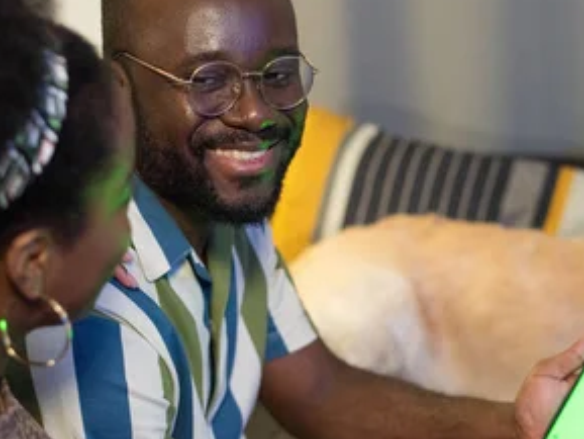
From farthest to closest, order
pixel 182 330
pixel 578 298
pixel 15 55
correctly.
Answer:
pixel 578 298, pixel 182 330, pixel 15 55

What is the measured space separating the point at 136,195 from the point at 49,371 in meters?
0.26

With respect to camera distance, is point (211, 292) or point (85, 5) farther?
point (85, 5)

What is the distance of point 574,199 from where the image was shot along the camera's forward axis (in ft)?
9.04

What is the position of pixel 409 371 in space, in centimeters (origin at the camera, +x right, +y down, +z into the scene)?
(21, 27, 268)

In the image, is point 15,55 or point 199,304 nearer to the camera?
point 15,55

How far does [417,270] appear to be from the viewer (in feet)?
8.77

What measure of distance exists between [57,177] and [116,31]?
60cm

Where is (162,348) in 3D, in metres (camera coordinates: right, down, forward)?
(-0.13, 0.13, 1.49)

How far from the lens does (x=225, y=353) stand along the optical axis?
170 cm

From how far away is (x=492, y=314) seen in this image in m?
2.61

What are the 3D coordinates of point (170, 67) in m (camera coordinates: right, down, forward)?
(-0.13, -0.16, 1.61)

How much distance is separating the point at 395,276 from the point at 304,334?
764mm

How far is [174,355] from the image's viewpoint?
1.52 m

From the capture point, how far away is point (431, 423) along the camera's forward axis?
187 centimetres

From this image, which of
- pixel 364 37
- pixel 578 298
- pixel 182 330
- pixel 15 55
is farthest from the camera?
pixel 364 37

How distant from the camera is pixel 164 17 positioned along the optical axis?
1611mm

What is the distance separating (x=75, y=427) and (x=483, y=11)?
185 cm

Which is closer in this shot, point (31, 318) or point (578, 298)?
point (31, 318)

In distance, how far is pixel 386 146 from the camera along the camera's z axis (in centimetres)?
286

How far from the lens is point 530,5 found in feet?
9.96

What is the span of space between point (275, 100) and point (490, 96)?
1.50 m

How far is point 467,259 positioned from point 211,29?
1.15 meters
